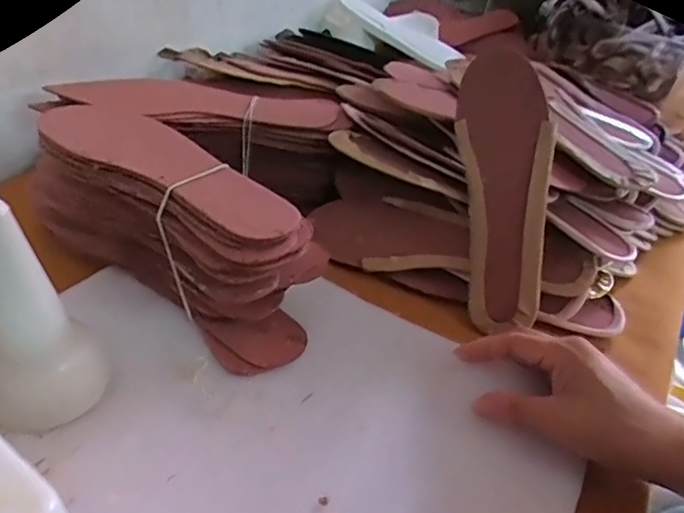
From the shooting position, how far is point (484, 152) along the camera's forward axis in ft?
1.50

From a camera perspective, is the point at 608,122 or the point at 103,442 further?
the point at 608,122

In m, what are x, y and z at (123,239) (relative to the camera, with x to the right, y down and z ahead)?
(-0.163, -0.012, 0.409)

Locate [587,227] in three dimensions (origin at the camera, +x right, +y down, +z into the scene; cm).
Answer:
(19.3, -2.3, 43.0)

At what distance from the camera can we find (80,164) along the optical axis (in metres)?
0.39

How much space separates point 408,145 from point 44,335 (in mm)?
314

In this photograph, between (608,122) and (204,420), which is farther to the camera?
(608,122)

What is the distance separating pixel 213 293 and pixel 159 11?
1.274 feet

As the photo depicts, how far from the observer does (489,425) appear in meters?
0.35

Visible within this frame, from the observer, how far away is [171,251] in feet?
1.23

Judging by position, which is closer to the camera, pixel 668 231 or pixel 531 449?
pixel 531 449

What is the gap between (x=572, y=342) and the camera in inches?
13.40

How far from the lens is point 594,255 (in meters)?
0.41

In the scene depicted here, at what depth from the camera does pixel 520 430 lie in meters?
0.34

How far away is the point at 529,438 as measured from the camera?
34.0cm

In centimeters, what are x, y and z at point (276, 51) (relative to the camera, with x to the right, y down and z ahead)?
(-8.5, -26.3, 70.2)

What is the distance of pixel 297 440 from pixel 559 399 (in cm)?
16.2

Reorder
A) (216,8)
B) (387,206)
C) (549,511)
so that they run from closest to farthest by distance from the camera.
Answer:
(549,511) → (387,206) → (216,8)

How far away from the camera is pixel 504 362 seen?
368 mm

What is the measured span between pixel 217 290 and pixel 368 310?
5.03 inches

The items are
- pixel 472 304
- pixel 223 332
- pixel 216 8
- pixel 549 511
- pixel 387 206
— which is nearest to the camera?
pixel 549 511

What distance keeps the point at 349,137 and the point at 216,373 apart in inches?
9.34

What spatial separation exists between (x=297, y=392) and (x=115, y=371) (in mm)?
120
